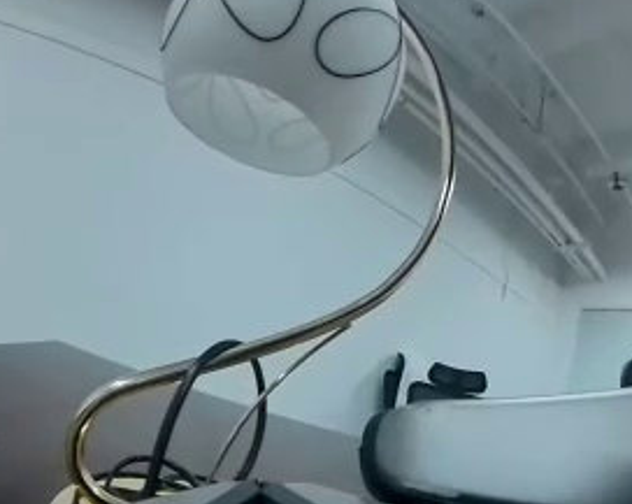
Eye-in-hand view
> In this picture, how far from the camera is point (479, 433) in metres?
about 0.08 m
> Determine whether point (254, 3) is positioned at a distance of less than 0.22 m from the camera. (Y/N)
Y
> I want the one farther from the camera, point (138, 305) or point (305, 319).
point (305, 319)
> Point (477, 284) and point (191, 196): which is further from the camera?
point (477, 284)
